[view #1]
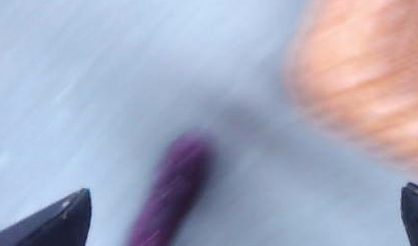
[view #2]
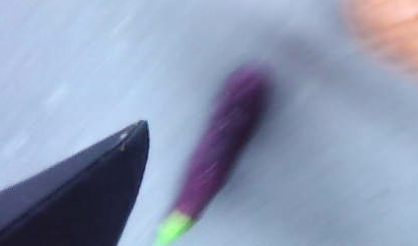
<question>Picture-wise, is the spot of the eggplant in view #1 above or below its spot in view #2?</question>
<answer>Below.</answer>
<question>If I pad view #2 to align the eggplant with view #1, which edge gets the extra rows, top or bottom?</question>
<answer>Top.</answer>
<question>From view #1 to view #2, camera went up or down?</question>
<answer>Down.</answer>
